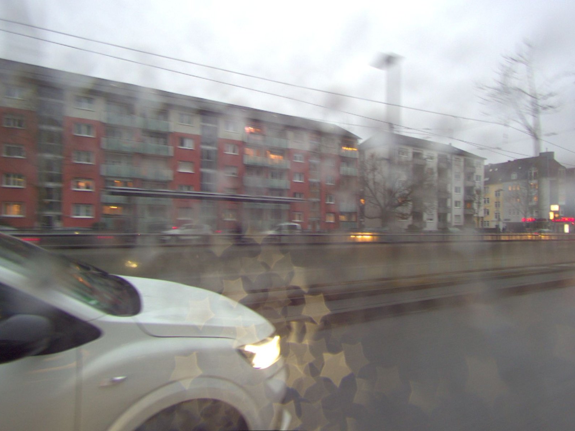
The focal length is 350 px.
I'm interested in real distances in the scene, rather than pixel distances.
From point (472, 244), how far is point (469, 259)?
0.34 meters

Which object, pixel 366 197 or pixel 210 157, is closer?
pixel 210 157

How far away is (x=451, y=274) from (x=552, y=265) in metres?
4.53

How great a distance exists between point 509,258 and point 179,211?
3543 cm

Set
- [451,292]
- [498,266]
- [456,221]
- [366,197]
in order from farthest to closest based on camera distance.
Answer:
[456,221], [366,197], [498,266], [451,292]

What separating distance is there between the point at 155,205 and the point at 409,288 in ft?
121

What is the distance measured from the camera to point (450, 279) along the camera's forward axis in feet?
25.8

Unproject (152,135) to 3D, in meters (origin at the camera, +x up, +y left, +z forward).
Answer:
(8.66, 15.22, 39.03)

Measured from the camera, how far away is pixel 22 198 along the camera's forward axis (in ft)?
104

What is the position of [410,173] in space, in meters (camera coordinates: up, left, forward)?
(5.65, -17.20, 50.85)

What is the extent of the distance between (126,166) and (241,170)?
13559 mm

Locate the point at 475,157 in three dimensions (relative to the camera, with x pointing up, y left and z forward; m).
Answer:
(11.24, -37.95, 73.81)

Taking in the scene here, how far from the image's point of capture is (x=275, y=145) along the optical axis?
4768cm

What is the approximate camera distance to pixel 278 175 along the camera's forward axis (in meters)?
48.7

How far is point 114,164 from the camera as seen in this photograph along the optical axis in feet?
117

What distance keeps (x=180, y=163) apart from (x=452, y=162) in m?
53.0

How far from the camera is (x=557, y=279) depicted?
30.5ft

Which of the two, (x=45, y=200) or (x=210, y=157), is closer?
(x=45, y=200)

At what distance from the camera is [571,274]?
32.6 feet

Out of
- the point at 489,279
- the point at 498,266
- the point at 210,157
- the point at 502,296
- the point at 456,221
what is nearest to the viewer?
the point at 502,296

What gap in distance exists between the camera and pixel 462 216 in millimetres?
73422

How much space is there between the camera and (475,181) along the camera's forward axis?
2902 inches

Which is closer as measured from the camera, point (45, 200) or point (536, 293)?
point (536, 293)
